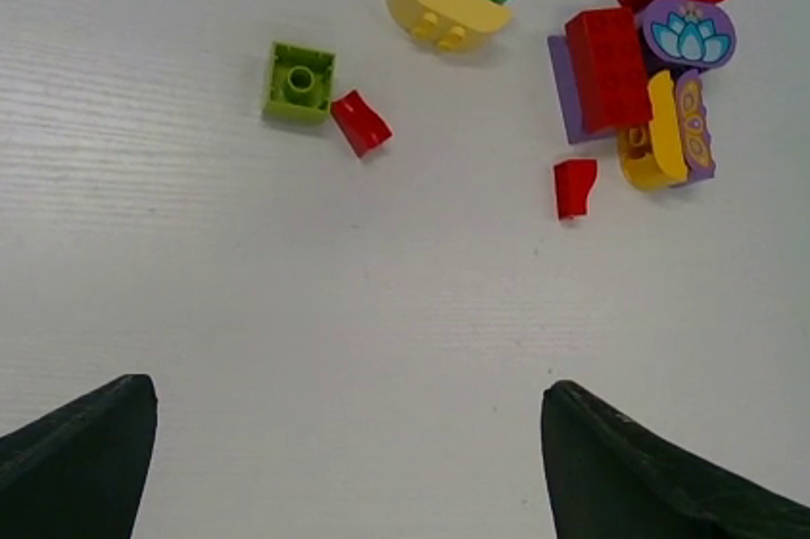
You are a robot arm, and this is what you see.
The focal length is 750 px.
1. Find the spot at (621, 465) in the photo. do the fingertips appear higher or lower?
Higher
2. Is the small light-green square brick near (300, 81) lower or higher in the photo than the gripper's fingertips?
Higher
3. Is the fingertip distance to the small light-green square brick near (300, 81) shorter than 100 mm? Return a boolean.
False
